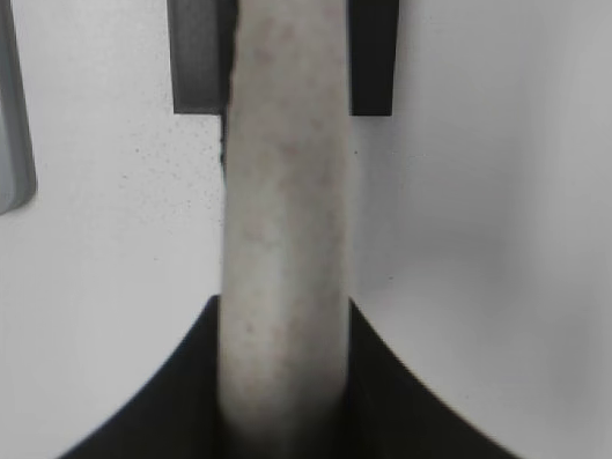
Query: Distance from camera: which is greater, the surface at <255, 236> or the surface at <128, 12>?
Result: the surface at <128, 12>
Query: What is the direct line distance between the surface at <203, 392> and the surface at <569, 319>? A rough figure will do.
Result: 199 mm
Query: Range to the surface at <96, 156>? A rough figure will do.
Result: 206 mm
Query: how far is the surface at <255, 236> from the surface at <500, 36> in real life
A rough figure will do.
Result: 162 mm
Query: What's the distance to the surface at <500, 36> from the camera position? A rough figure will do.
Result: 197 mm
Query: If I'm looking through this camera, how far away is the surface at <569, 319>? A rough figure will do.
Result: 238 mm
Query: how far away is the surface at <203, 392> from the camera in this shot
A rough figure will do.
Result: 82 mm
